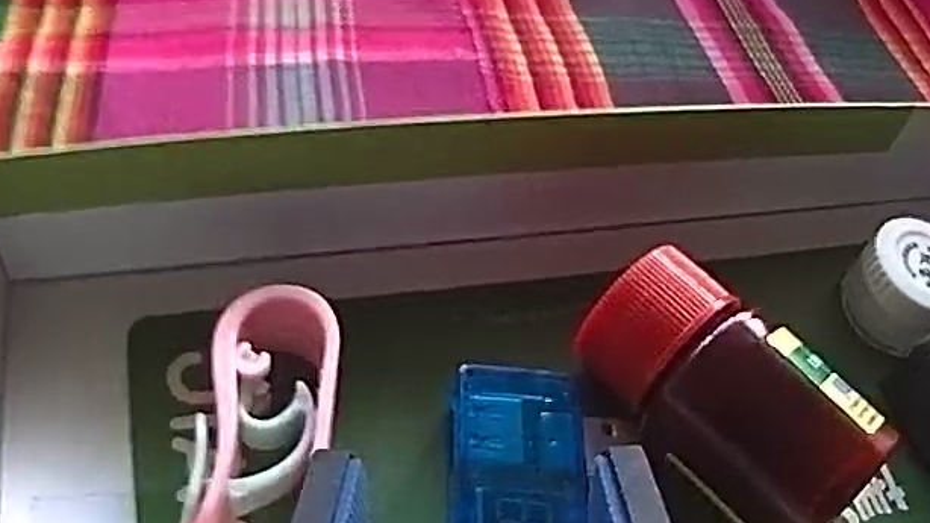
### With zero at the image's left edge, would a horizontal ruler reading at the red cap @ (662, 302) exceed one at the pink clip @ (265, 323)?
yes

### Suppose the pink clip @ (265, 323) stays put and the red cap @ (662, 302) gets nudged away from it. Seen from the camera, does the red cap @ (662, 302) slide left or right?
right

